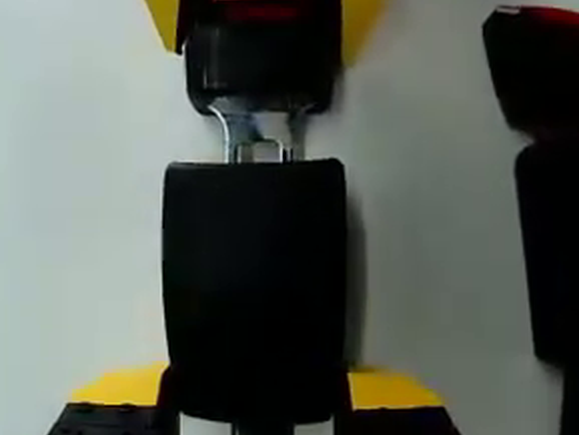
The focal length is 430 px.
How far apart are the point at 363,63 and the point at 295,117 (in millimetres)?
33

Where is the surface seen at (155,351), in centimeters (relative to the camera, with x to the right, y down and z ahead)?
(-4.3, 4.5, 13.1)

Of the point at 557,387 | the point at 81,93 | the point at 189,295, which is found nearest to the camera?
the point at 189,295

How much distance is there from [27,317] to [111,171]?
65 millimetres

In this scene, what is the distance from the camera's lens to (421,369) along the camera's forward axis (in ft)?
0.420

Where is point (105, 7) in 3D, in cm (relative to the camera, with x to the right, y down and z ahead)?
(-7.9, -8.9, 15.3)

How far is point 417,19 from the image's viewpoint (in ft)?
0.483

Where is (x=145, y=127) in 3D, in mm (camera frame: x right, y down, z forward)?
(-52, -32, 143)

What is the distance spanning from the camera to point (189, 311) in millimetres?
103

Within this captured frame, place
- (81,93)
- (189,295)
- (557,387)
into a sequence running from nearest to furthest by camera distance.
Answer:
(189,295) → (557,387) → (81,93)

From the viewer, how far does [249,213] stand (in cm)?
10.5

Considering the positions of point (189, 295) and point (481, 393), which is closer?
point (189, 295)

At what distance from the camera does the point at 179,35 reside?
133 millimetres

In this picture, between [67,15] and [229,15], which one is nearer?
[229,15]

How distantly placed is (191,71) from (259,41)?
0.025 metres

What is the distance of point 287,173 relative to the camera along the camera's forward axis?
0.106m

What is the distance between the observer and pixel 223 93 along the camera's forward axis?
130 millimetres

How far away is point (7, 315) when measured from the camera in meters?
0.134

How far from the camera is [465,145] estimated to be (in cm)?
13.9

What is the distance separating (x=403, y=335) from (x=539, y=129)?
0.087 m

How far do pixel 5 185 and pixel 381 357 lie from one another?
153 millimetres

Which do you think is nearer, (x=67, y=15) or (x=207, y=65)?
(x=207, y=65)
